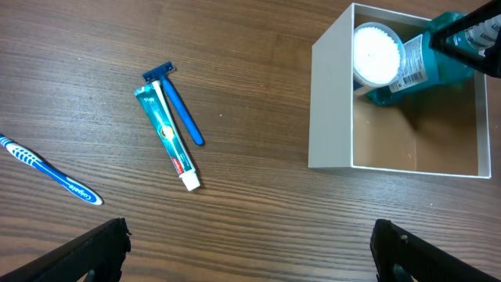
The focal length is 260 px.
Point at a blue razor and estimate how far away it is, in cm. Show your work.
Pixel: (157, 74)
Opposite edges: (156, 67), (191, 137)
Apparent size = sqrt((191 - 156)**2 + (137 - 67)**2) = 78 px
Physical size ~ 10.0 cm
Depth = focal length * physical size / apparent size = 260 * 10.0 / 78 = 33.3 cm
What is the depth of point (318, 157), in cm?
33.1
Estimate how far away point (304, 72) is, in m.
0.373
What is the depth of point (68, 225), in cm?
29.0
